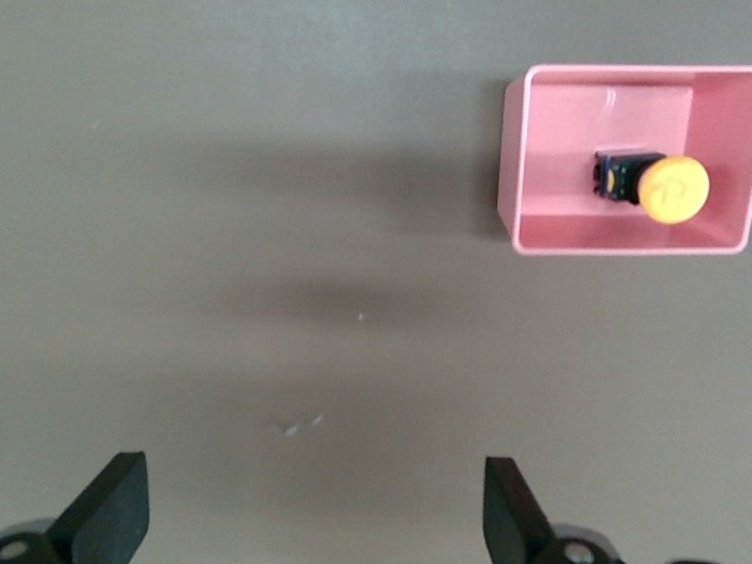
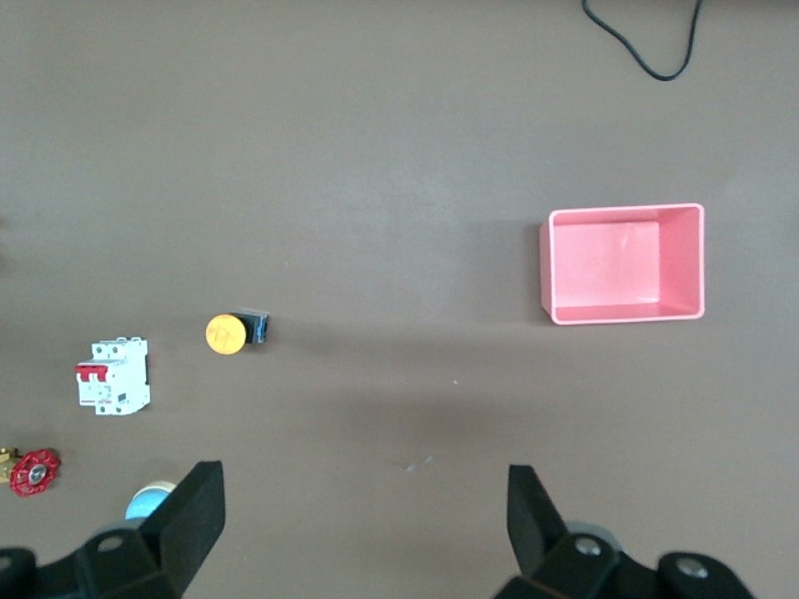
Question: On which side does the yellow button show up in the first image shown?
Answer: right

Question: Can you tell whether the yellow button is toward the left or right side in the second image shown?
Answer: left

